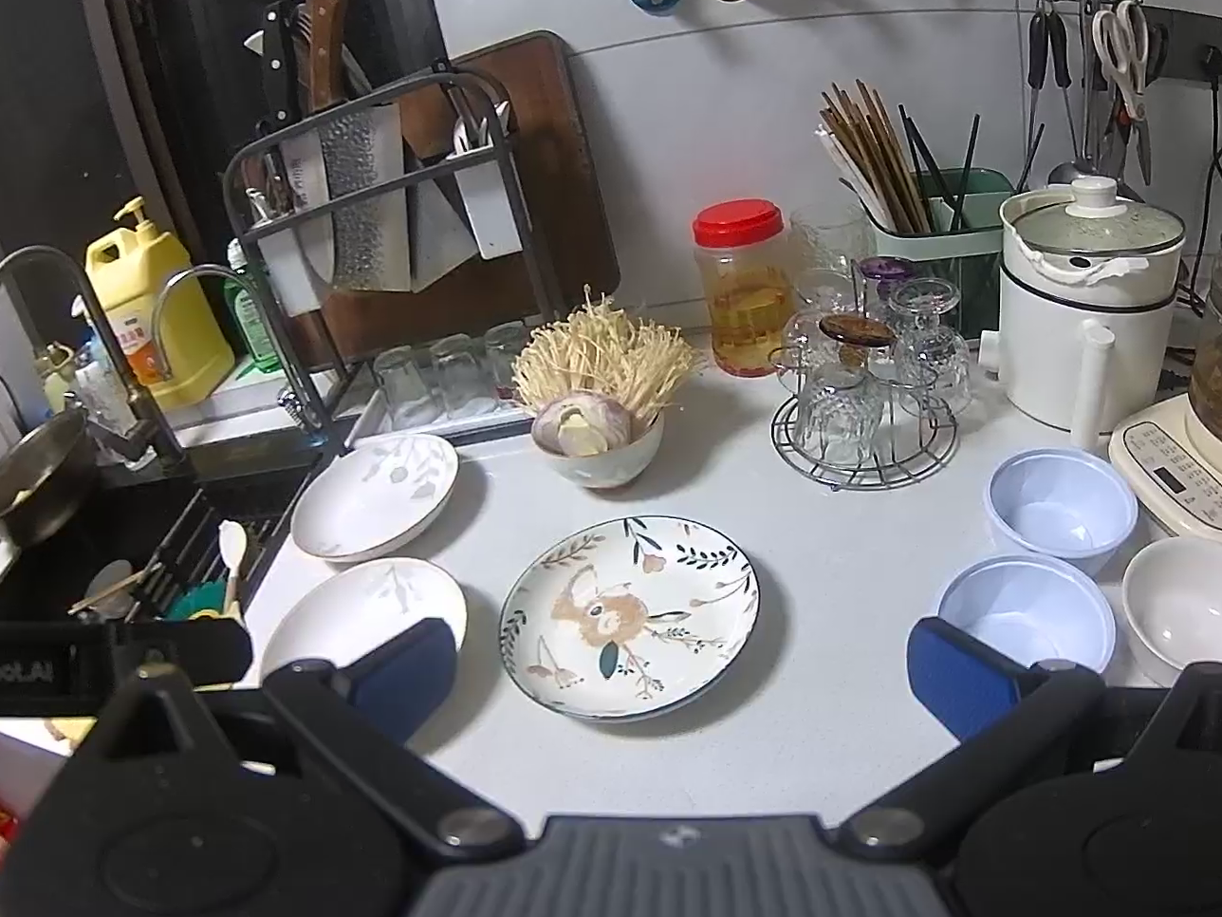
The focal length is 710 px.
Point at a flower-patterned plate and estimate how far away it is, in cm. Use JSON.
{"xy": [637, 611], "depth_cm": 49.7}
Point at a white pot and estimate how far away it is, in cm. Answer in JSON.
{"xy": [1085, 324], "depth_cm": 50.1}
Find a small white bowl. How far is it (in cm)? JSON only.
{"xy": [1053, 499], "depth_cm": 51.0}
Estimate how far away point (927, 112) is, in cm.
66.5
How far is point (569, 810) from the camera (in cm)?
38.2
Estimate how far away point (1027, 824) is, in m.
0.052
